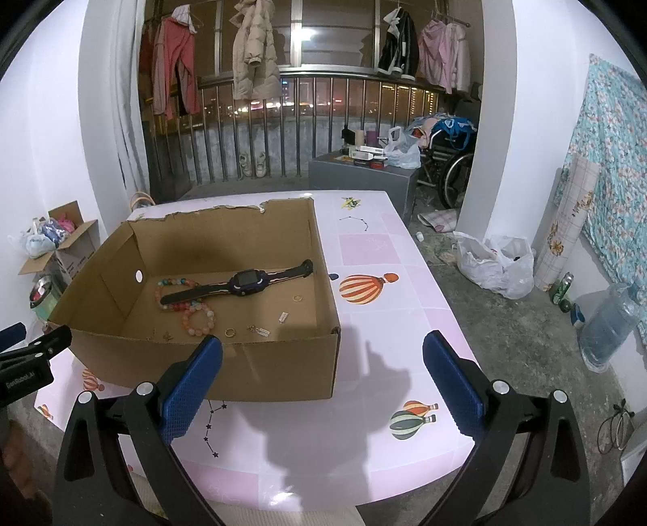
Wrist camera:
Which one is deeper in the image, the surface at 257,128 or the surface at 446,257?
surface at 257,128
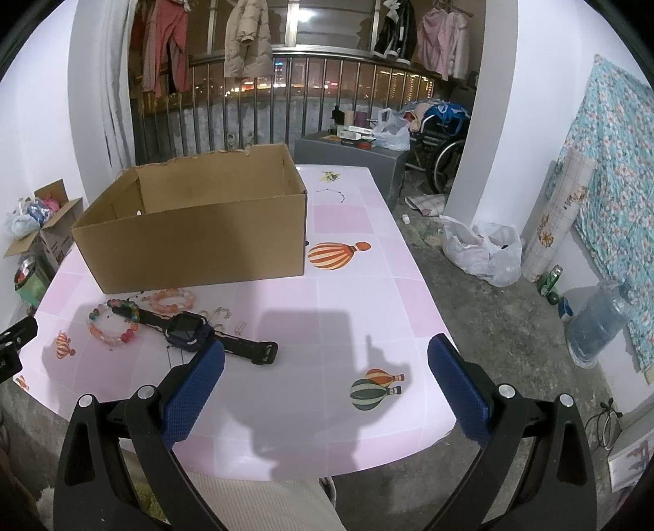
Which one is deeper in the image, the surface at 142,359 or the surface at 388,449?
surface at 142,359
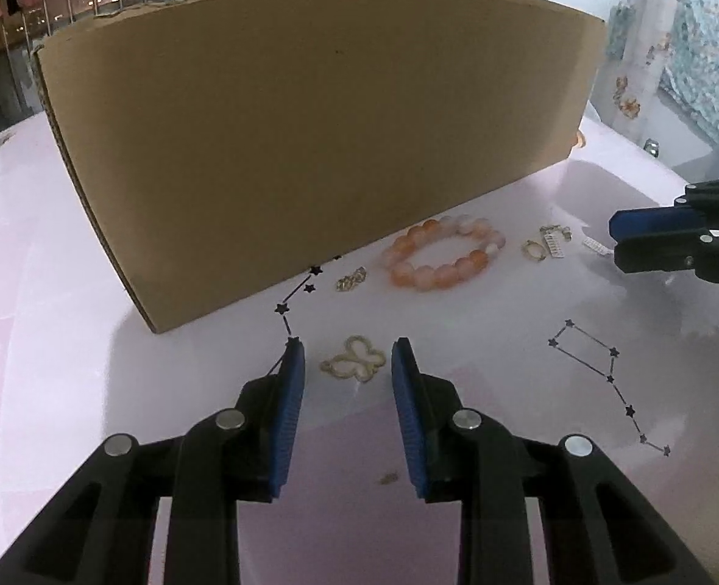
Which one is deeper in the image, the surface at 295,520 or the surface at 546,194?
surface at 546,194
